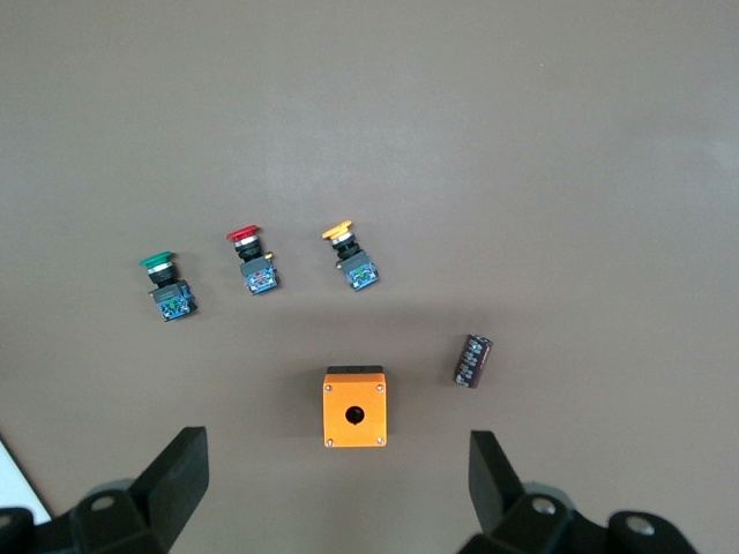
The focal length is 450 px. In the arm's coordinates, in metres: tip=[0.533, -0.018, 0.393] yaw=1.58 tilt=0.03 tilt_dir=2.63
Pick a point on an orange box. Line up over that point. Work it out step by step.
Orange box: pixel (355, 389)
Where the gripper would land: (355, 298)
Gap right in the image ~ -0.002 m
Gap up in the image ~ -0.097 m
Image right, in the arm's axes = (cos(yaw), sin(yaw)) = (cos(1.58), sin(1.58)) = (-0.009, 1.000)
Image up, in the arm's axes = (-sin(yaw), cos(yaw)) = (-1.000, -0.009)
Move = gap right * image right + gap up * image up = -0.002 * (-0.009, 1.000) + (-0.097) * (-1.000, -0.009) = (0.097, -0.001) m
Target = tip + move = (0.533, -0.018) + (0.097, -0.001) = (0.630, -0.019) m
Length of the move = sqrt(0.097**2 + (-0.001)**2) = 0.097 m
Lined up already (within 0.02 m)? 0.097 >= 0.02, so no
